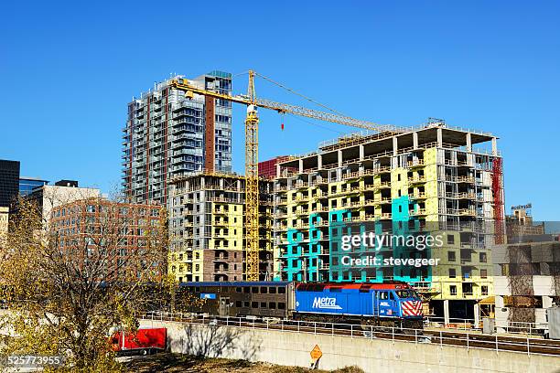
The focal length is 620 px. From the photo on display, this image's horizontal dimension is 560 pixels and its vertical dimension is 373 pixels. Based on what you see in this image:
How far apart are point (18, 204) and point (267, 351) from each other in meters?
24.9

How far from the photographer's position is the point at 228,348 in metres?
59.3

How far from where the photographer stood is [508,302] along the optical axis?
231 ft

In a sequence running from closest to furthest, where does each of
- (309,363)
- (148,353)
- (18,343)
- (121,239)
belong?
(18,343)
(121,239)
(309,363)
(148,353)

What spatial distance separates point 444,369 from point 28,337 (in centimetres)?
2621

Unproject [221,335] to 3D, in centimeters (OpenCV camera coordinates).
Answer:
(-567, 1451, 6031)

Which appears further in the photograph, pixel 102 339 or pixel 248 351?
pixel 248 351

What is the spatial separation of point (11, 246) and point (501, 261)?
5466 cm

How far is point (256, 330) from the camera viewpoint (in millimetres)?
56812

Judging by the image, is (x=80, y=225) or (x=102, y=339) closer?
(x=102, y=339)

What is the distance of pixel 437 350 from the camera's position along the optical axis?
42.0 m

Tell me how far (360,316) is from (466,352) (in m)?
19.2

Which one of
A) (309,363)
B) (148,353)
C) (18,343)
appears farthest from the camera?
(148,353)

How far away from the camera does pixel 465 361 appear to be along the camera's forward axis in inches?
1588

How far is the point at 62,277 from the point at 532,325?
48.1 m

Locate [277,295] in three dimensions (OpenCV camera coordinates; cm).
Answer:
(-26, 1240, 7012)

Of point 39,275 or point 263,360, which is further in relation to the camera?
point 263,360

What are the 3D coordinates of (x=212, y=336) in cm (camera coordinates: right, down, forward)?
(-667, 1494, 6134)

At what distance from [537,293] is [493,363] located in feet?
107

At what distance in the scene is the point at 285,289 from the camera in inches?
2707

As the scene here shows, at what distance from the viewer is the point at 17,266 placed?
120 ft

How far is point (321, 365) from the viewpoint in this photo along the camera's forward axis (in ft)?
164

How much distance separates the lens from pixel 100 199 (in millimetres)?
49781
